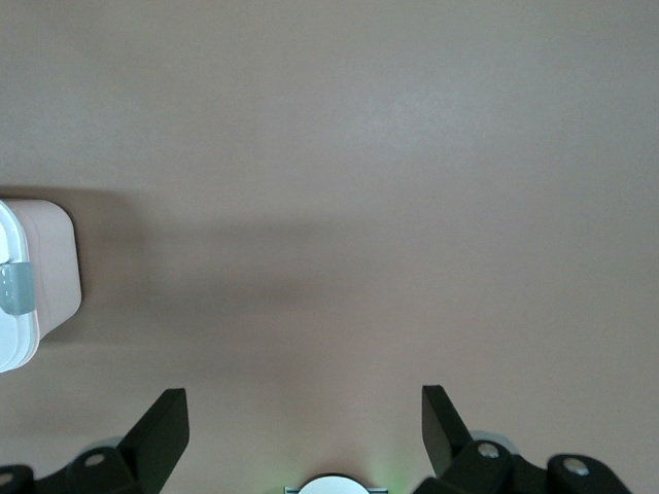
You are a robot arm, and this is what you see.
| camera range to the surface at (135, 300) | 0.653 m |
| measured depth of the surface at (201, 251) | 0.631 m |
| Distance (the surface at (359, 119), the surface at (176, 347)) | 0.474 m |
